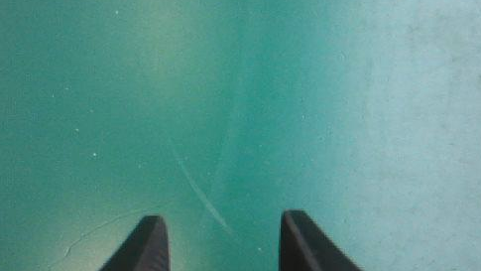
The along-axis distance from the fingertips to the thin pale scratch at (200, 193) works out to 127 millimetres.
The left-right offset of the thin pale scratch at (200, 193) with respect to the end effector is 10 millimetres to the left.
